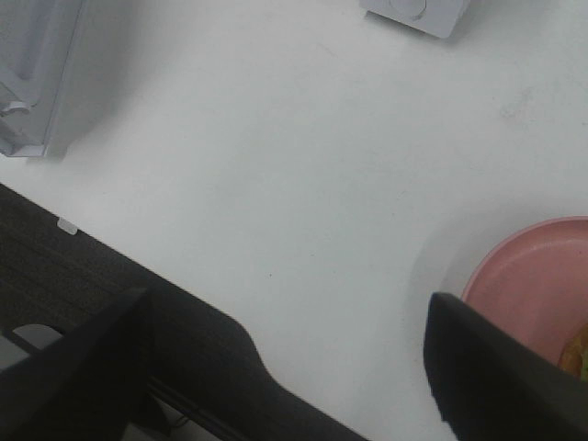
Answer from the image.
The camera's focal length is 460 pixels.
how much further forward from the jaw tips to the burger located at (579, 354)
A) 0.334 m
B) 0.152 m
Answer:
B) 0.152 m
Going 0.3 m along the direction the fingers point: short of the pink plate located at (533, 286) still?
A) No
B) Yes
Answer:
A) No
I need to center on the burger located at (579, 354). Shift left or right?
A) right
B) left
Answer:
A) right
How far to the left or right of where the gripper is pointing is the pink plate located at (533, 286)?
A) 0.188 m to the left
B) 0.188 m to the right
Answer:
B) 0.188 m to the right
